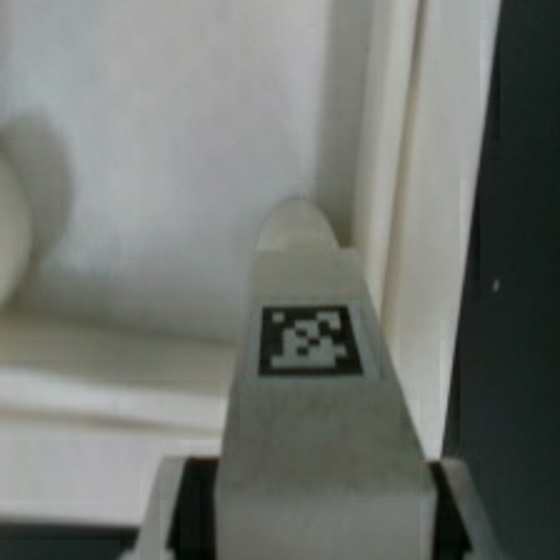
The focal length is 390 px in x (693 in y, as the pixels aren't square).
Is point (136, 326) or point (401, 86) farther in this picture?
point (136, 326)

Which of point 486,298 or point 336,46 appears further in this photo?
point 486,298

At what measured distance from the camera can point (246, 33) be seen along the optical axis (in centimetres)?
13.5

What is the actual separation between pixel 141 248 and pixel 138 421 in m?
0.04

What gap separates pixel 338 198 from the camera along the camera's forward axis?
14.6 cm

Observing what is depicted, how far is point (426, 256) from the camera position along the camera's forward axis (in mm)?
123

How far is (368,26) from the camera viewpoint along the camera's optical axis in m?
0.14

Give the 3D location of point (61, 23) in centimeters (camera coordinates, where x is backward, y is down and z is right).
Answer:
(-13.3, -4.8, -7.5)

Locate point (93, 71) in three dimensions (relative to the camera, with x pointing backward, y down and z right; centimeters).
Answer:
(-13.6, -3.9, -6.5)

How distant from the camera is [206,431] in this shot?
0.14 meters

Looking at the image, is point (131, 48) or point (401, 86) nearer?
point (401, 86)

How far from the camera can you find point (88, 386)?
0.437 feet

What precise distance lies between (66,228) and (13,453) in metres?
0.05

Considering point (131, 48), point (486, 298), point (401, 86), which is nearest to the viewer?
point (401, 86)

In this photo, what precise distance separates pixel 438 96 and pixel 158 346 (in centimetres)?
10.8

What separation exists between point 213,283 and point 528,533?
154mm

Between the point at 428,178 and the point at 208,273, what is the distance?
80 mm

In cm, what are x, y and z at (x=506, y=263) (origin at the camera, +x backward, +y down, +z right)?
(-15.5, -0.3, 8.7)

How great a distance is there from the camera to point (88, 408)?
0.435 feet

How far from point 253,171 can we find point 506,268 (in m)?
0.10

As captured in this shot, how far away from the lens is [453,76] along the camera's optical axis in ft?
0.37

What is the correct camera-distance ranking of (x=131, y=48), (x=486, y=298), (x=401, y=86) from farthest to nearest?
(x=486, y=298)
(x=131, y=48)
(x=401, y=86)

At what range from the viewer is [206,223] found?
0.481 feet
